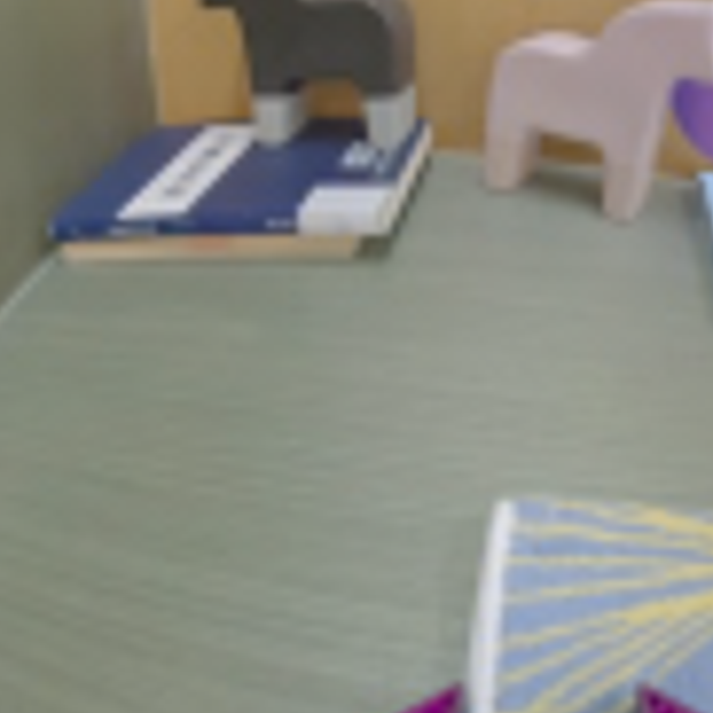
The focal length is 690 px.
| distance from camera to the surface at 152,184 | 44.0 cm |
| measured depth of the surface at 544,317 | 33.3 cm |
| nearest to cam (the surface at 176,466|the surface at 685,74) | The surface at 176,466 |
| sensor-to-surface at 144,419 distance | 30.8 cm |
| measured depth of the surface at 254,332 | 34.8 cm |
